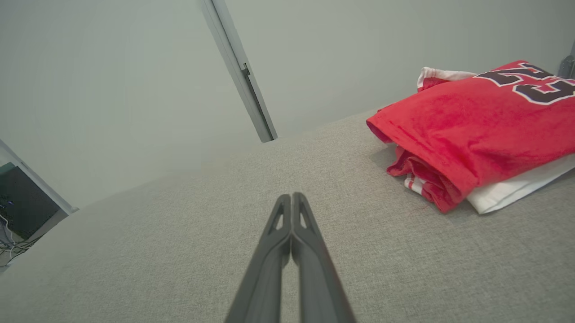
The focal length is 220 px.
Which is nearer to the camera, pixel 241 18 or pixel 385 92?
pixel 241 18

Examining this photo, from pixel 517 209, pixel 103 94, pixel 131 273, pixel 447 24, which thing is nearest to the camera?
pixel 517 209

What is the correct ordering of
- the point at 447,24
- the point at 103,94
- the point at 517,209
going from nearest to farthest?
the point at 517,209 → the point at 447,24 → the point at 103,94

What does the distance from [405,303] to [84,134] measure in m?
1.112

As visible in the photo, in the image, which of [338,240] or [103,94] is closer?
[338,240]

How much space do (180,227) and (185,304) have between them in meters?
0.120

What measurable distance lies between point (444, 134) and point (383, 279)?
0.153 m

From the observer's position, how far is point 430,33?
0.626 meters

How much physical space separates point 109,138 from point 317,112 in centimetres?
78.5

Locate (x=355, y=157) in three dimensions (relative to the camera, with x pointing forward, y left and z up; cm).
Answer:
(30.4, -9.4, 3.0)

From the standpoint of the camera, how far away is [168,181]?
484 mm

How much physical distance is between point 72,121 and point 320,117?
2.989ft

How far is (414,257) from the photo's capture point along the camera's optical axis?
0.574 feet

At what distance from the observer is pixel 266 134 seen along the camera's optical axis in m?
0.829

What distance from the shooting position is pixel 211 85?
724mm

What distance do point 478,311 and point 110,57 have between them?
981 mm

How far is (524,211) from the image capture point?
6.88 inches

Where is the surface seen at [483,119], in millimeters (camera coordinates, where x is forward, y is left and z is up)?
(211, -193, 59)

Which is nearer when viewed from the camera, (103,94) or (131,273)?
(131,273)

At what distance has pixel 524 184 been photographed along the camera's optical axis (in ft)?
0.610

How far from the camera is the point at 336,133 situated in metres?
0.392

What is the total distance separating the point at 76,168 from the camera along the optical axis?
2.974 ft

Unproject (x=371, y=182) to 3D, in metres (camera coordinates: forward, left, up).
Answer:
(0.253, -0.096, -0.004)
